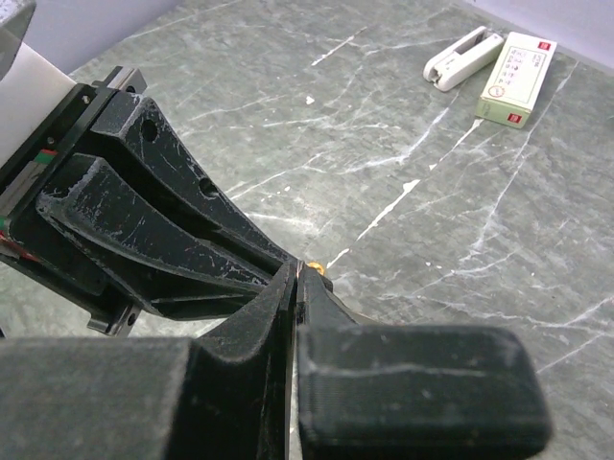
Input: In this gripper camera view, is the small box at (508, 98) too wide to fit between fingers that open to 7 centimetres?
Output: No.
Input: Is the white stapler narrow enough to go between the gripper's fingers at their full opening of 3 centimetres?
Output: No.
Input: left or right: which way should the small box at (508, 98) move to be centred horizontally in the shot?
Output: Left.
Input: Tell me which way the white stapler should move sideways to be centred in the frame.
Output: Left.
